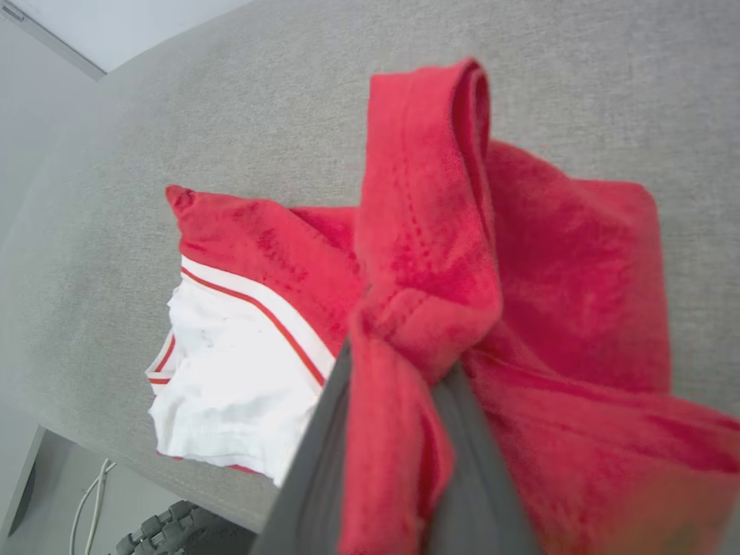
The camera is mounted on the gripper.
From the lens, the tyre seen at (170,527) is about 46.1 centimeters away.
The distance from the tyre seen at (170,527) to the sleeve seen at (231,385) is 37.9 centimeters.
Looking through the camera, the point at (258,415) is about 20.8 centimeters away.
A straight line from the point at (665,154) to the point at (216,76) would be 39.4 centimeters long.
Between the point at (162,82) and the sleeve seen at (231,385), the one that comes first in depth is the sleeve seen at (231,385).
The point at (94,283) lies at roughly 33.9 centimeters from the camera.
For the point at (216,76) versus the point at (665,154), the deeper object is the point at (216,76).
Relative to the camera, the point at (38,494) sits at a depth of 95.4 centimeters.
